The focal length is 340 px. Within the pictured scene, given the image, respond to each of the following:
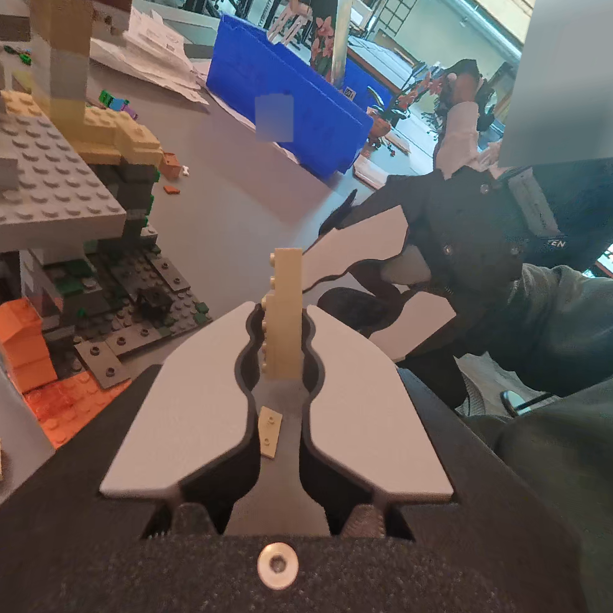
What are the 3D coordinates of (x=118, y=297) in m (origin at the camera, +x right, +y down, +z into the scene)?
(-0.127, -0.005, 0.220)

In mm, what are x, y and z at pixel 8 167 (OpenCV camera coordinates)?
(-101, -47, 112)

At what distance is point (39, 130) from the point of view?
14.4 centimetres

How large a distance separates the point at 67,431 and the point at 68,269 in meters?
0.08

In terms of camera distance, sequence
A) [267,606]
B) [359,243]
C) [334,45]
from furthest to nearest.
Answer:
[334,45] > [359,243] > [267,606]

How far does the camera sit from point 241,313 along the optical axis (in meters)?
0.12

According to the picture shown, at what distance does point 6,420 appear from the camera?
14.7 cm

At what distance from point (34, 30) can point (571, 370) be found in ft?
1.60

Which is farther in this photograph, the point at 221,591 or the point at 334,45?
the point at 334,45

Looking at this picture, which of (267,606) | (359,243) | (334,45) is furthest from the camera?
(334,45)

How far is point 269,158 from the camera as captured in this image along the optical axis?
1.777ft

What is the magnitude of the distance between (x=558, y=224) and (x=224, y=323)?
172 millimetres

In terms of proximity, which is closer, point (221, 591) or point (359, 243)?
point (221, 591)

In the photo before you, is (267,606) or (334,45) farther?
(334,45)

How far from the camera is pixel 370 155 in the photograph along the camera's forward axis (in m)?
0.99

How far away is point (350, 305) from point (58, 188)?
265mm

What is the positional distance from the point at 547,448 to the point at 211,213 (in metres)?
0.36

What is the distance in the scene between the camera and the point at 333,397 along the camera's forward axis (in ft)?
0.27

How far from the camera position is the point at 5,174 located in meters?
0.11

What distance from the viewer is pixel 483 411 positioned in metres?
0.49

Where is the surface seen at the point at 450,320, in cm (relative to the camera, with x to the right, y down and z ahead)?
(8.6, 1.0, 20.9)

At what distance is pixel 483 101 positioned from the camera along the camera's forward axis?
1.16 meters

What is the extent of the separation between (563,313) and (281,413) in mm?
329
